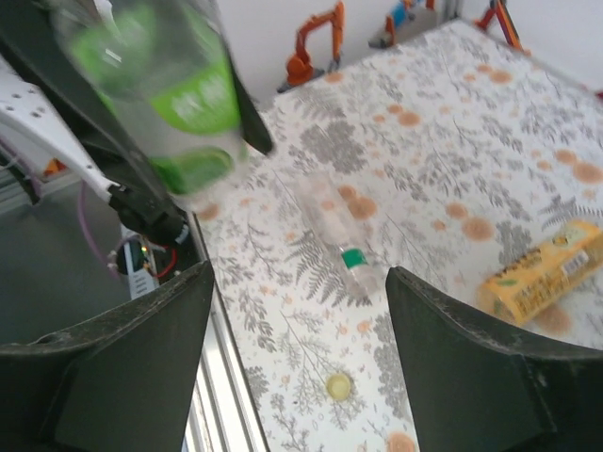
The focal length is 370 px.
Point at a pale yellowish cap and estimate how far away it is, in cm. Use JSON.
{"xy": [338, 384], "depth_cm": 45.0}
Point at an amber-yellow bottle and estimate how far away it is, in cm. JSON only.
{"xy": [542, 268], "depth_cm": 42.1}
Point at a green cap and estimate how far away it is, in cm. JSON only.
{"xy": [353, 257], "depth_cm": 48.7}
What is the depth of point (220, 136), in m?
0.183
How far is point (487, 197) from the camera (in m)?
0.562
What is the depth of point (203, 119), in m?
0.172
